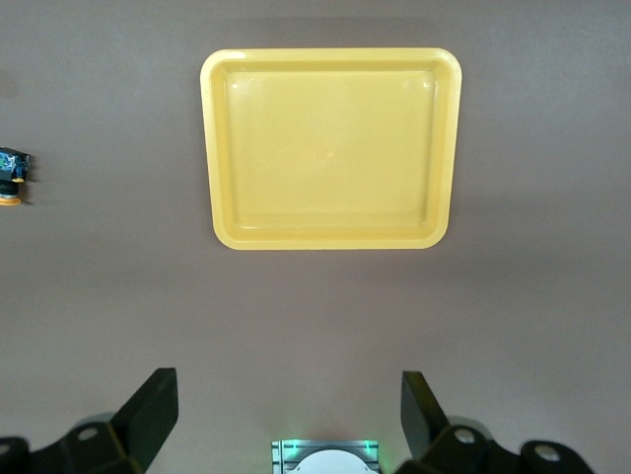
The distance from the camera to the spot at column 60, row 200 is 56.2 cm.
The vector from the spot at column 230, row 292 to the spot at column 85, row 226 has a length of 24.0 cm.
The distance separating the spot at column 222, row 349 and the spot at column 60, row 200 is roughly 33.6 cm.
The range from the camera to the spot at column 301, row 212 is 56.6 cm.
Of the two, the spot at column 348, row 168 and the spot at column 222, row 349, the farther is the spot at column 222, row 349.
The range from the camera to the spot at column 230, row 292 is 60.6 cm.
